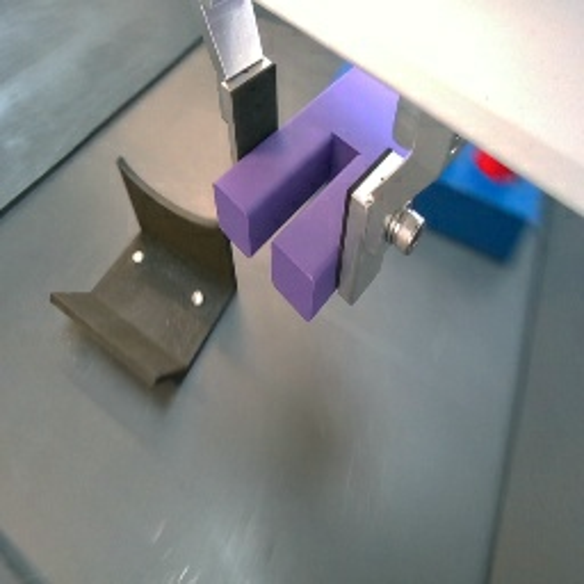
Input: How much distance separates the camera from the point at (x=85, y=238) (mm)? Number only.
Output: 378
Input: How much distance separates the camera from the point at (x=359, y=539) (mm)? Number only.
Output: 248
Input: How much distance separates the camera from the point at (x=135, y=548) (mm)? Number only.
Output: 247
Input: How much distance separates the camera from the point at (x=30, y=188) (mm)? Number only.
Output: 410
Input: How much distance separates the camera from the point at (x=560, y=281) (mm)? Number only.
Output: 324
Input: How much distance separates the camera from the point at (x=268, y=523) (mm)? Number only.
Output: 253
